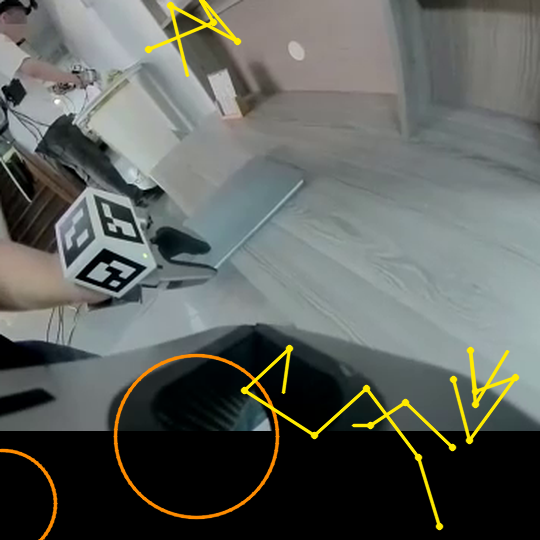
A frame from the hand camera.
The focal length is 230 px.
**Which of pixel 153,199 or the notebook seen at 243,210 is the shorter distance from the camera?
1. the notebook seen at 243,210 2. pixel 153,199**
1

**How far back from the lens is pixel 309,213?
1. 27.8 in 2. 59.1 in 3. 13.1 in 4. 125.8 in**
3

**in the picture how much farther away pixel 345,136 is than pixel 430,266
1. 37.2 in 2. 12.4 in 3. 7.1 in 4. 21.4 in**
3

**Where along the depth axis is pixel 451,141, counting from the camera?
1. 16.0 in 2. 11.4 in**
2

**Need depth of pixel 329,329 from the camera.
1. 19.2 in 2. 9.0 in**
2

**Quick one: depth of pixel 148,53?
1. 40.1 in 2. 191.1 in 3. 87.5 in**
1

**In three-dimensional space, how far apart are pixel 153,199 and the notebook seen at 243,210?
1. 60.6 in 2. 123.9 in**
1

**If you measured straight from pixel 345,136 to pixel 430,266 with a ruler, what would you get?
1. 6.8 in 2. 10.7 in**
2

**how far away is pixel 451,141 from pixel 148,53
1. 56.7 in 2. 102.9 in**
1

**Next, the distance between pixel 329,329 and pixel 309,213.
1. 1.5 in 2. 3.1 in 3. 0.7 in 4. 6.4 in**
4

